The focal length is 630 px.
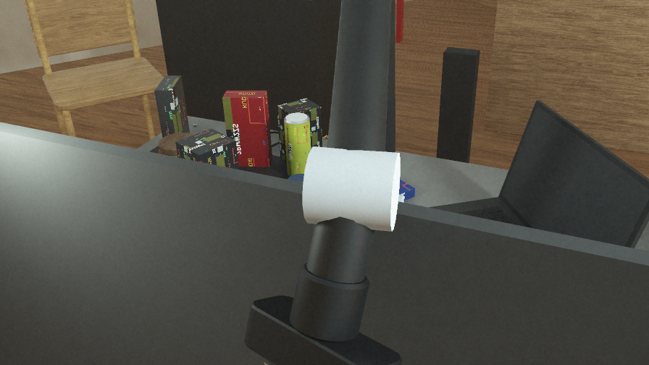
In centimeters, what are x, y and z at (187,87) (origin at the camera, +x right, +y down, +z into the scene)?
(-63.2, -44.1, 289.1)

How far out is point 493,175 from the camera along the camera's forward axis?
1.324 m

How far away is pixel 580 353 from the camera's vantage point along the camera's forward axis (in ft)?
1.786

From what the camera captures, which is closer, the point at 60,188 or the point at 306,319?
the point at 306,319

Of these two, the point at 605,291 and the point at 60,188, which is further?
the point at 60,188

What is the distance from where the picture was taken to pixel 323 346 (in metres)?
0.479

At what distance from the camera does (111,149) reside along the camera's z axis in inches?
26.85

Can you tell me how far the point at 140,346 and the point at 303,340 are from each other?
0.413m

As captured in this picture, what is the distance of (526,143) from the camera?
1.154 m

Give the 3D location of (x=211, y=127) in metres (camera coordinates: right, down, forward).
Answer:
(-0.285, -0.140, 1.580)

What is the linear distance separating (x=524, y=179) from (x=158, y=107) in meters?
0.748

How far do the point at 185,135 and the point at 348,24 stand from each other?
29.93 inches

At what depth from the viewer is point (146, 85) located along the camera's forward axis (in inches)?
98.79

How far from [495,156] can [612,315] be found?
243.6 cm

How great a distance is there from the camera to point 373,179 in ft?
1.504

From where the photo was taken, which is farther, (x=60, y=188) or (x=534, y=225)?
(x=534, y=225)

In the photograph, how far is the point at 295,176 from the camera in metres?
1.299
